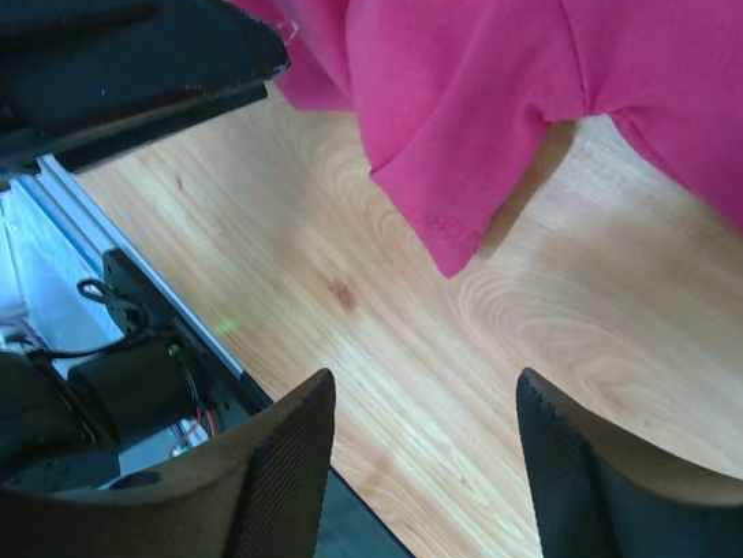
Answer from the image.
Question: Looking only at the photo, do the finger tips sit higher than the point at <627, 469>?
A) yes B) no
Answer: A) yes

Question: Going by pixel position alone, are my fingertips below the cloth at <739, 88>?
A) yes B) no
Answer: A) yes

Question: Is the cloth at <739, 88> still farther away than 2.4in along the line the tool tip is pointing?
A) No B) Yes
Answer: A) No

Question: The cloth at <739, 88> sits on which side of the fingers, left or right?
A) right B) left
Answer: A) right

